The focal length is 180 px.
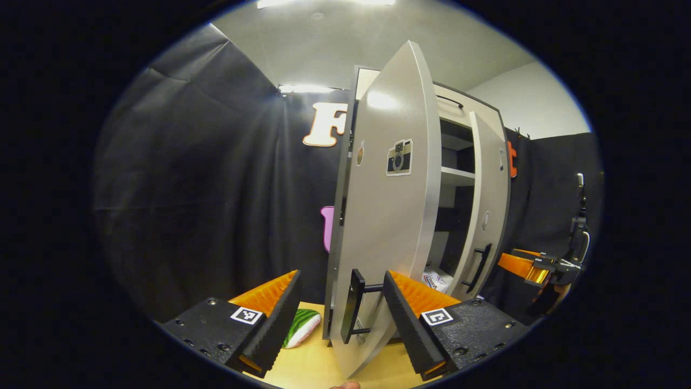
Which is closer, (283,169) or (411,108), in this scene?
(411,108)

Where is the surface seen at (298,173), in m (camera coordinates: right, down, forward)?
(-0.228, -0.132, 0.796)

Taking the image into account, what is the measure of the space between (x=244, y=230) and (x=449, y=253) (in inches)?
35.09

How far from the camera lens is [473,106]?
0.383m

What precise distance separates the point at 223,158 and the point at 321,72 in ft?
2.525

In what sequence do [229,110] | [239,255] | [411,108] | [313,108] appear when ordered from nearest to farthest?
[411,108] → [229,110] → [239,255] → [313,108]

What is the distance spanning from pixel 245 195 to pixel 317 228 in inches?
14.82

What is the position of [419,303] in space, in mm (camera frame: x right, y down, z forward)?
(46, 75, 82)

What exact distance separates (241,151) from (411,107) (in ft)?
2.062

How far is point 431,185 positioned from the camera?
119 mm

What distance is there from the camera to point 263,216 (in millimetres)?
745

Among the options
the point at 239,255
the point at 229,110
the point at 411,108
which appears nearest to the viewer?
the point at 411,108

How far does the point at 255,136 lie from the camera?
2.011 feet

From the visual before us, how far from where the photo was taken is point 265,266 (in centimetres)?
77.0

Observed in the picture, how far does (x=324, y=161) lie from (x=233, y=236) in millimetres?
552

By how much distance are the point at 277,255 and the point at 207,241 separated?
0.425 meters

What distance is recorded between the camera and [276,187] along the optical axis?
796 millimetres

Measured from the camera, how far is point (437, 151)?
0.385 feet

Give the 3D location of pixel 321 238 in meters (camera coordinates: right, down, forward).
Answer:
(-0.118, 0.223, 0.811)

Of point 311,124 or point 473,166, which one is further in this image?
point 311,124

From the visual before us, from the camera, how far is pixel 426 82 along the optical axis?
0.381ft

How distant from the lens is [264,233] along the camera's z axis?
30.03 inches

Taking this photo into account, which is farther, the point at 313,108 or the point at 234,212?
the point at 313,108
